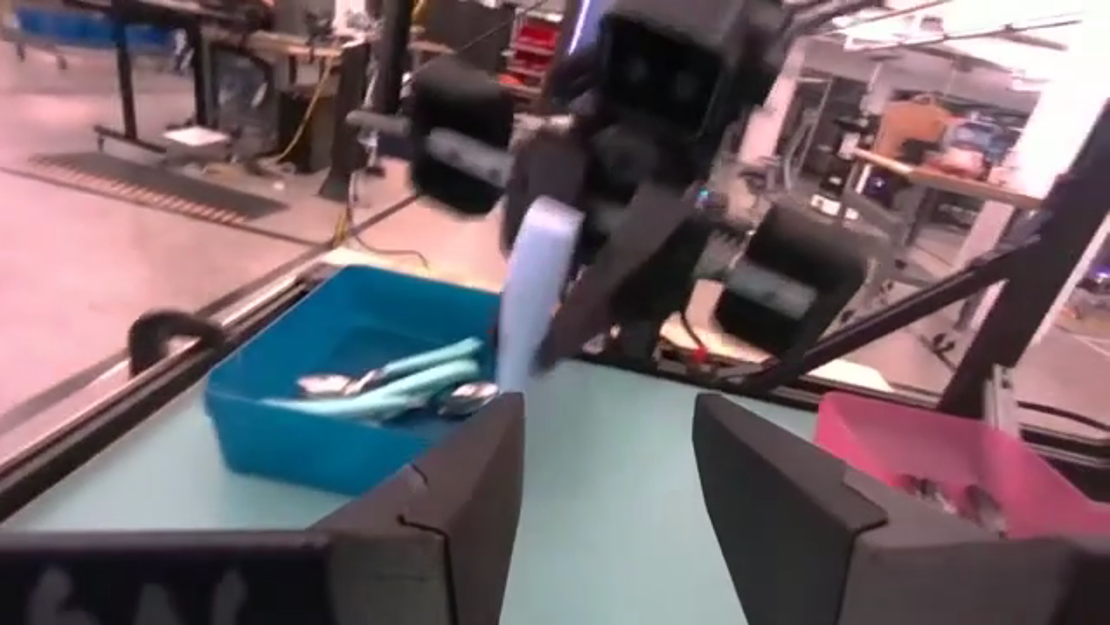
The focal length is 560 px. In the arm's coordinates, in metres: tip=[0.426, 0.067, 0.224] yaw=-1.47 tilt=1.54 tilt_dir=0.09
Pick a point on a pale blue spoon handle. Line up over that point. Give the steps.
Pale blue spoon handle: pixel (469, 346)
Going straight down, the gripper lands: below the picture
Offset right in the picture ≈ -0.064 m
Offset up in the picture ≈ 0.390 m
Picture right, in the arm's axes = (cos(yaw), sin(yaw)) = (cos(-1.47), sin(-1.47)) = (0.101, -0.995)
Picture up, in the arm's axes = (-sin(yaw), cos(yaw)) = (0.995, 0.101)
Move = offset right × picture right + offset up × picture up = -0.064 × (0.101, -0.995) + 0.390 × (0.995, 0.101) = (0.382, 0.103) m
Target = tip + move = (0.426, 0.067) + (0.382, 0.103) = (0.808, 0.170) m
Distance to move = √(0.382² + 0.103²) = 0.396 m
Lined up before moving (within 0.02 m)? 0.396 ≥ 0.02, so no
